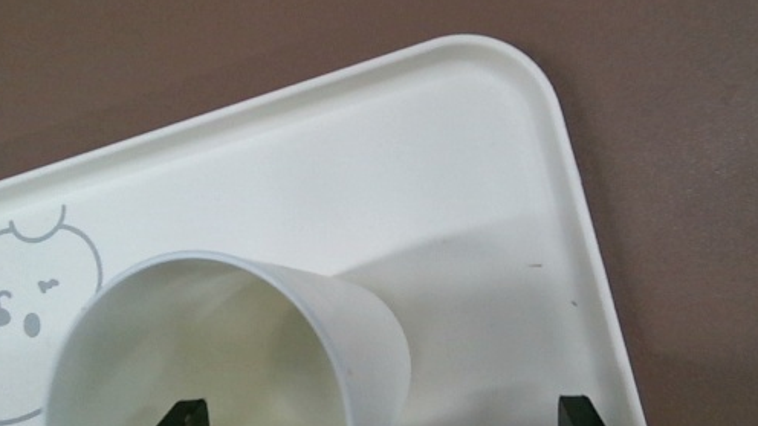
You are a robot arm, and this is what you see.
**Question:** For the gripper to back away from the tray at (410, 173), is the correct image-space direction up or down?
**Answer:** down

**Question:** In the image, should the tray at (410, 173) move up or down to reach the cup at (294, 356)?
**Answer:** down

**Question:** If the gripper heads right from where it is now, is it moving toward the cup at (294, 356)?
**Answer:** no

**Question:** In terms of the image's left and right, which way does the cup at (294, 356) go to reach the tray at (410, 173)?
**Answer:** right

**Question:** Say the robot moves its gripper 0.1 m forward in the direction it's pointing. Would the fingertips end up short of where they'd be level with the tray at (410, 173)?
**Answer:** no

